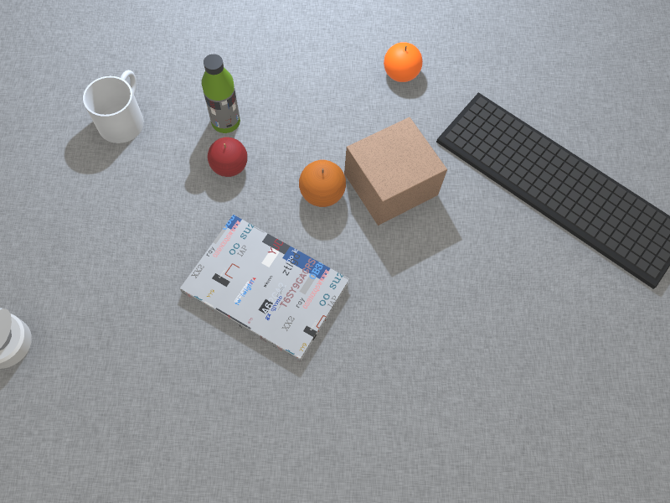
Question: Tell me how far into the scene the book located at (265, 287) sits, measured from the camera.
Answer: ~103.3 centimeters

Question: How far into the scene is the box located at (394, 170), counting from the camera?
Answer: ~104.4 centimeters

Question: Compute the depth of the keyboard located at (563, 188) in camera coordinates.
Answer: ~112.2 centimeters

